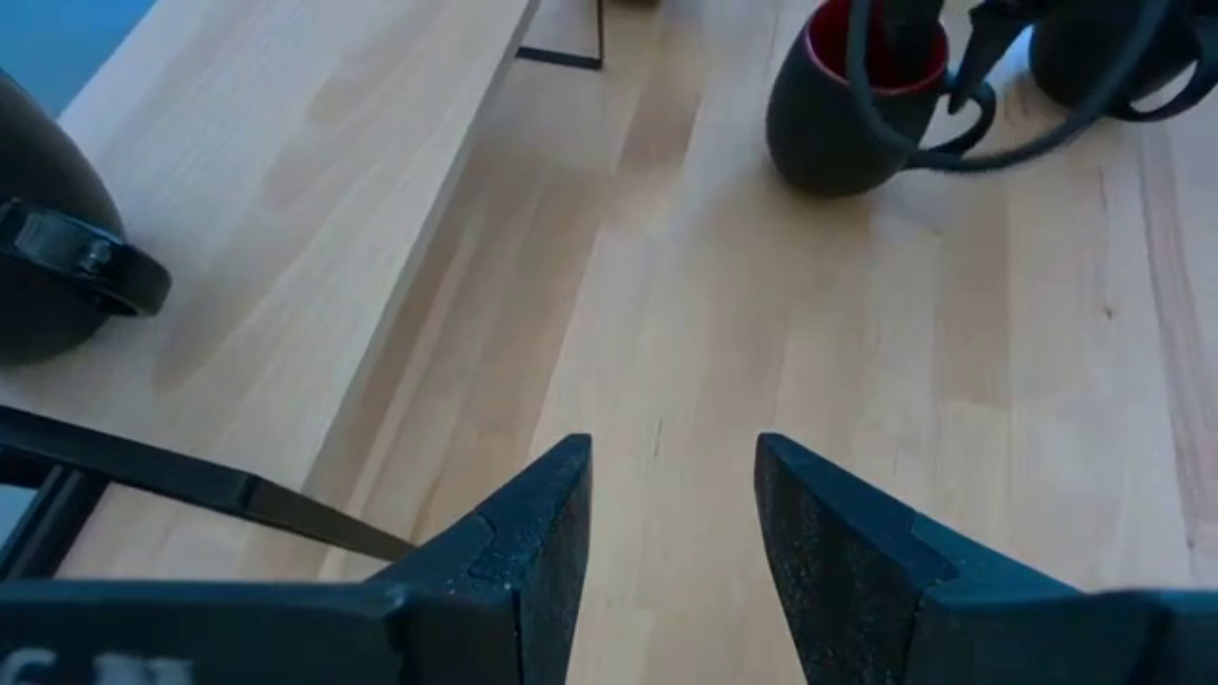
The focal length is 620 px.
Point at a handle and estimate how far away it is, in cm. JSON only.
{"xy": [52, 240], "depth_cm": 19.3}
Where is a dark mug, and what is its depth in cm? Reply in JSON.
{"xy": [82, 278], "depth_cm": 19.7}
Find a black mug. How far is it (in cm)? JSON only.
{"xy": [830, 160], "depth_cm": 39.4}
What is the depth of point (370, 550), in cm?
29.0
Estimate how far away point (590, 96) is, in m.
0.489
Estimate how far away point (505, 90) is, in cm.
49.4
